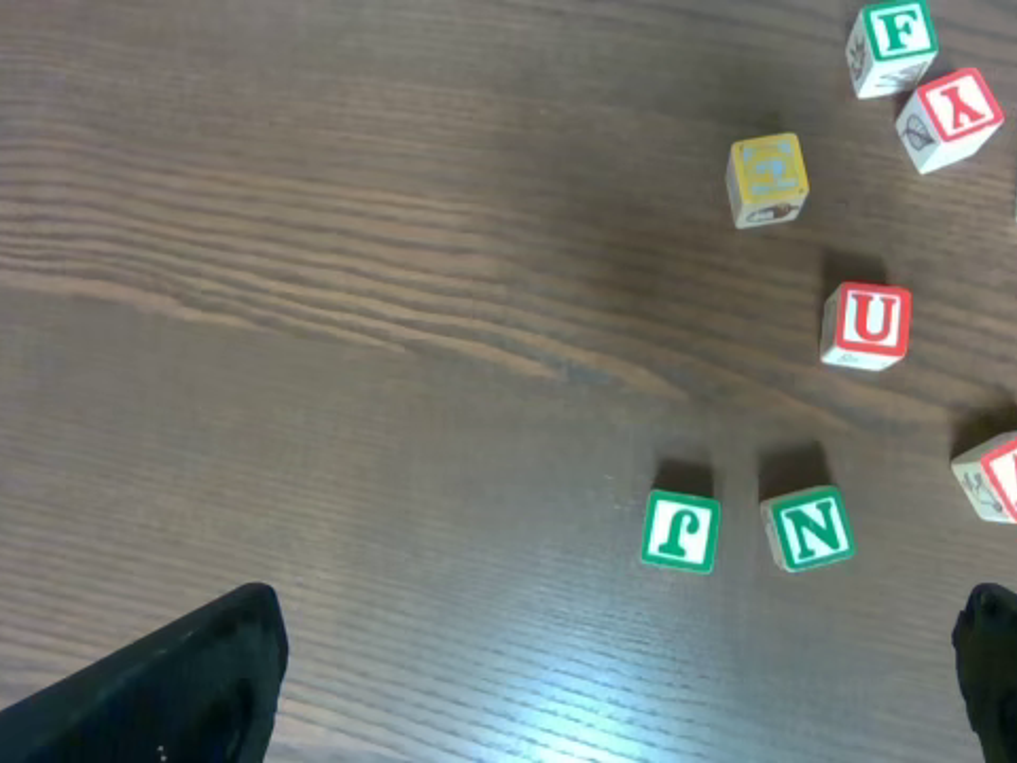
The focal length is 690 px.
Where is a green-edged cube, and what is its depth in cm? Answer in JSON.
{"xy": [681, 516], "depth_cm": 28.5}
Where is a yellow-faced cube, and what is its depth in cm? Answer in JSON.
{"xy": [765, 170], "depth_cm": 30.7}
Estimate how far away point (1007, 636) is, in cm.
8.1
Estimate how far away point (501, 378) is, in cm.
33.1
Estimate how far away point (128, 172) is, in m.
0.36
